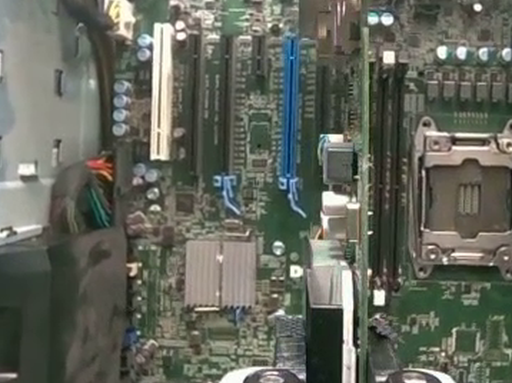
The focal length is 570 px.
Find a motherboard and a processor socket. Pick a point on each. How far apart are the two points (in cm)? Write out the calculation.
Motherboard: at (439, 126), depth ~ 36.0 cm
Processor socket: at (468, 175), depth ~ 35.8 cm
Gap in the image plane ~ 3.6 cm
Depth gap = 36.0 - 35.8 = 0.2 cm
Total distance = sqrt(gap in the image plane**2 + depth gap**2) = sqrt(3.6**2 + 0.2**2) = 3.6 cm
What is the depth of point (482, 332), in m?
0.361
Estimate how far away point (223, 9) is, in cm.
36.4
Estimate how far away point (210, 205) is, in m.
0.364
